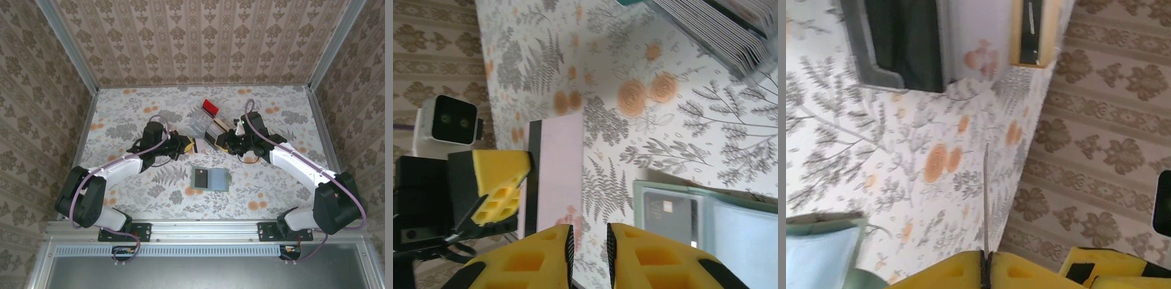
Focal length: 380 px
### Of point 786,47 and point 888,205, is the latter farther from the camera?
Yes.

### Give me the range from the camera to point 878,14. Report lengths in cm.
19.8 centimeters.

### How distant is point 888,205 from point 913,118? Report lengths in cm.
7.4 centimeters.

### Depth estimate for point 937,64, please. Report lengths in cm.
20.9 centimeters.

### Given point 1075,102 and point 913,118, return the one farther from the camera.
Point 1075,102.

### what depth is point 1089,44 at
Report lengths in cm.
73.3 centimeters.

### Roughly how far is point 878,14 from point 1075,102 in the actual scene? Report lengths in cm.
58.7 centimeters.

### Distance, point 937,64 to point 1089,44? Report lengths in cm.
59.4 centimeters.

